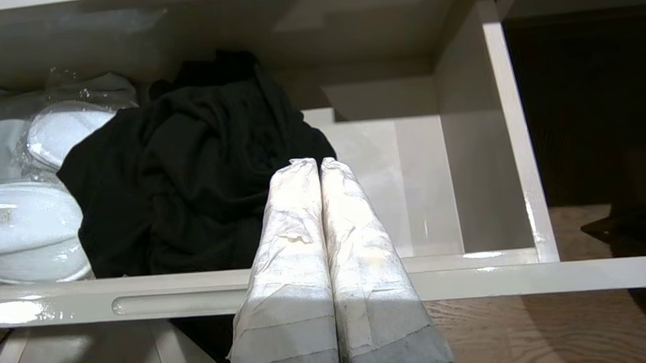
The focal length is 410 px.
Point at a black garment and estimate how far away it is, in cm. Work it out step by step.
Location: (166, 175)
Edges: (91, 263), (290, 104)
Apparent span = √((290 − 91)² + (263 − 104)²) = 255 px
Actual span ≈ 25.1 cm
Distance from the camera = focal length × actual span ÷ apparent span = 410 × 25.1 ÷ 255 = 40.4 cm
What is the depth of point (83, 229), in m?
0.419
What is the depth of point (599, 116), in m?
0.889
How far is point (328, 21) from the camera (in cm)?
42.6
